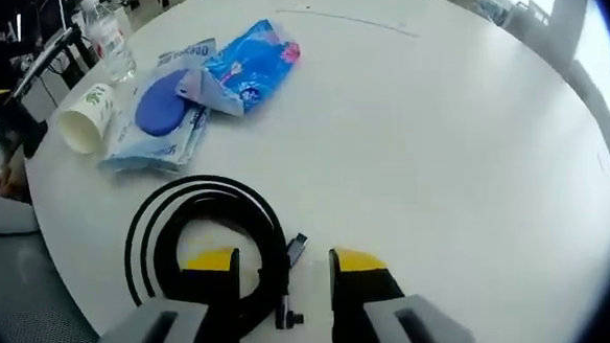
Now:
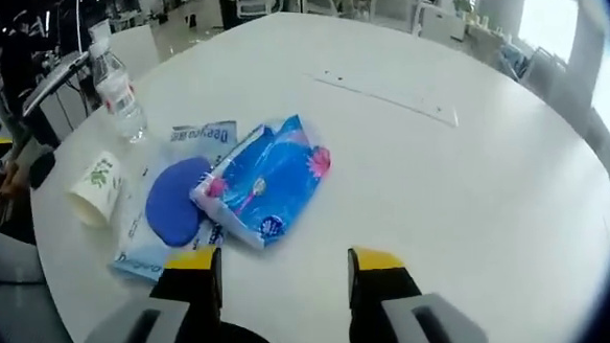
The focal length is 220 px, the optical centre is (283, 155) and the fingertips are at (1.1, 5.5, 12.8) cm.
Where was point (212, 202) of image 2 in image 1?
[195, 85]
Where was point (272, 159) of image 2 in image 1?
[246, 50]
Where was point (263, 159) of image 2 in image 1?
[238, 50]
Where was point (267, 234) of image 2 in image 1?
[247, 100]
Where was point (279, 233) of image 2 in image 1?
[257, 100]
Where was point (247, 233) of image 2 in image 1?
[227, 102]
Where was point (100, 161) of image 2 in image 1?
[94, 88]
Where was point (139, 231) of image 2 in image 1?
[129, 134]
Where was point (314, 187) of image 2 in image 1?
[286, 71]
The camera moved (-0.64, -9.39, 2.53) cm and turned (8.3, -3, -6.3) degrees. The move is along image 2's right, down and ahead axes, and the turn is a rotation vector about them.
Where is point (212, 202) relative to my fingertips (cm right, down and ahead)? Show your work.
Match in image 1: (195, 85)
Lens distortion: too large to triangulate
Depth ≈ 19.1 cm
Right of the camera ≈ -6.5 cm
Down from the camera ≈ 4.3 cm
Offset = (right, down, depth) - fingertips = (-6.5, 4.3, 19.1) - (1.1, 5.5, 12.8) = (-7.6, -1.2, 6.3) cm
Would closing now pinch that exact spot? no
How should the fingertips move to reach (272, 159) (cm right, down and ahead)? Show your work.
Match in image 1: (246, 50)
Lens distortion: too large to triangulate
Depth ≈ 22.2 cm
Right of the camera = (x - centre x) × depth / focal length = (272 - 283) × 22.2 / 220 = -1.1 cm
Down from the camera = (y - centre y) × depth / focal length = (159 - 155) × 22.2 / 220 = 0.4 cm
Offset = (right, down, depth) - fingertips = (-1.1, 0.4, 22.2) - (1.1, 5.5, 12.8) = (-2.2, -5.1, 9.4) cm
Would closing now pinch that exact spot? no
